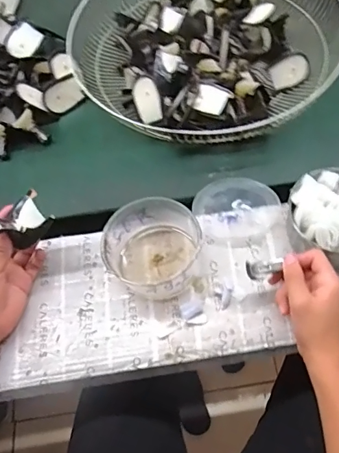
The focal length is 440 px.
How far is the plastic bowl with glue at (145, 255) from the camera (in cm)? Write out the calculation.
Edges: (153, 197), (153, 301)
Actual size ~ 12.9 cm
Apparent size = 301 - 197 = 104 px
Depth = focal length * actual size / apparent size = 440 * 12.9 / 104 = 54.6 cm
